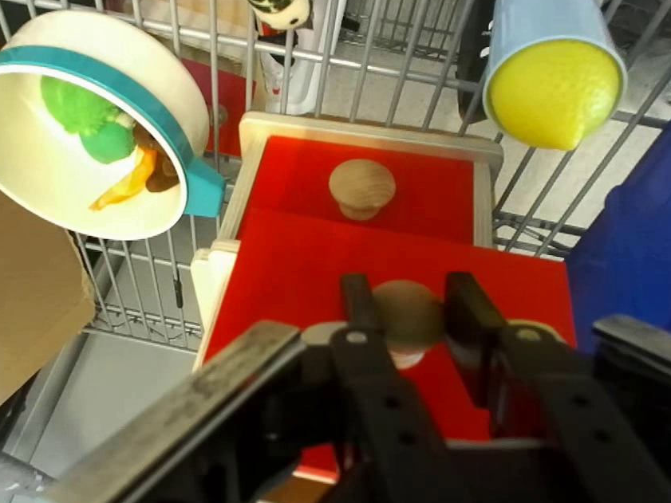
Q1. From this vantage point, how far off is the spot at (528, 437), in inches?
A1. 4.0 inches

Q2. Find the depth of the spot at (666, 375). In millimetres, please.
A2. 113 millimetres

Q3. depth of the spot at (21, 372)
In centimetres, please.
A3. 48.4 centimetres

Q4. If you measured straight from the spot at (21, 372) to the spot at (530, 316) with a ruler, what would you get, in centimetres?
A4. 44.7 centimetres

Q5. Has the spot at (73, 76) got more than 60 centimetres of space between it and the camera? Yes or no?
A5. no

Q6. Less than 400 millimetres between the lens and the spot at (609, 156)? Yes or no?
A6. yes

